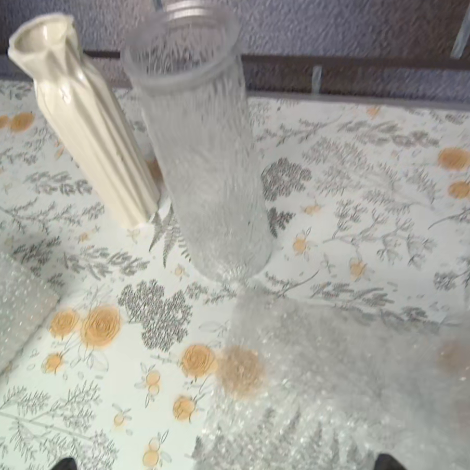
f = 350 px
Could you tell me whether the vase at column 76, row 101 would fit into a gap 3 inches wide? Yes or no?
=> Yes.
